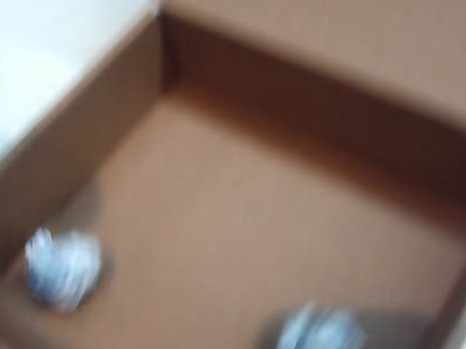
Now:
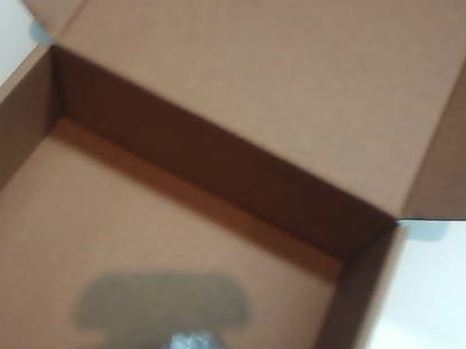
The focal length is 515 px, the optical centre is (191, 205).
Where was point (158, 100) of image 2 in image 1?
[263, 40]
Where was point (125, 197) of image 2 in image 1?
[236, 150]
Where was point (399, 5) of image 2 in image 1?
out of view
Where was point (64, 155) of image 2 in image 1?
[181, 112]
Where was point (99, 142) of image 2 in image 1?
[215, 100]
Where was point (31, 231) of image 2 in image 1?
[145, 180]
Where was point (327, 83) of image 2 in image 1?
[460, 7]
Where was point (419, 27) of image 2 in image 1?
out of view
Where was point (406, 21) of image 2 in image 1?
out of view
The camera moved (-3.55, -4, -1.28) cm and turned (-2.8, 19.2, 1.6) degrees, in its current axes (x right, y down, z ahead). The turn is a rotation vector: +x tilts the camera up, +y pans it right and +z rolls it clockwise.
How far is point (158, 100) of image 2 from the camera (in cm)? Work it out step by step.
Match in image 1: (263, 40)
Lens distortion: small
With the camera's turn undone = (263, 40) rotated by (2.8, -19.2, -1.6) degrees = (83, 10)
Parallax in y = 10 − 100 = -90 px
Pixels from centre = 10 − 205 = -195 px
Depth = (focal length × move down − pixels from centre × move ahead) / parallax = (515 × (-4) − (-195) × (-1.28)) / (-90) = (-2060 − 249.6) / (-90) = -2309.6 / (-90) = 25.7 cm
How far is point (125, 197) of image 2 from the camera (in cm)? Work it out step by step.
Match in image 1: (236, 150)
Lens distortion: small
With the camera's turn undone = (236, 150) rotated by (2.8, -19.2, -1.6) degrees = (58, 123)
Parallax in y = 123 − 197 = -74 px
Pixels from centre = 123 − 205 = -82 px
Depth = (focal length × move down − pixels from centre × move ahead) / parallax = (515 × (-4) − (-82) × (-1.28)) / (-74) = (-2060 − 104.96) / (-74) = -2164.96 / (-74) = 29.3 cm
